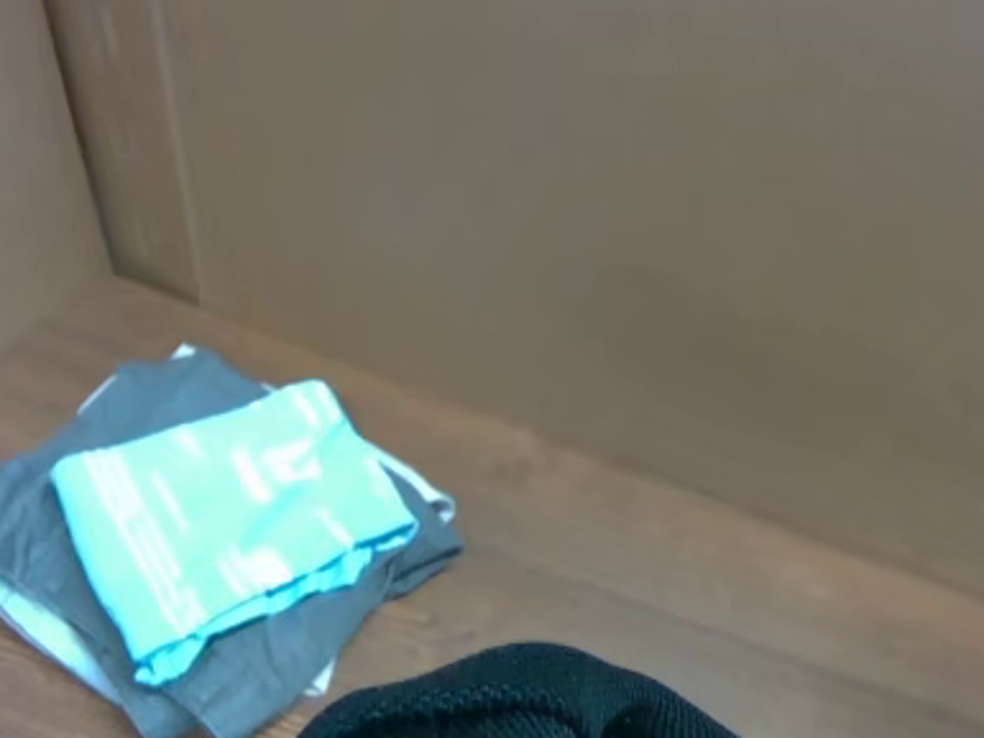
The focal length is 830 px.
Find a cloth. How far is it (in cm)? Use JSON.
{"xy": [24, 568], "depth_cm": 58.1}
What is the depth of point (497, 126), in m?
0.642
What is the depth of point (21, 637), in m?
0.609
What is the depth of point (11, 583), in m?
0.581
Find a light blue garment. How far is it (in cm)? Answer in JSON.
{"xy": [236, 514], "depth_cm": 61.3}
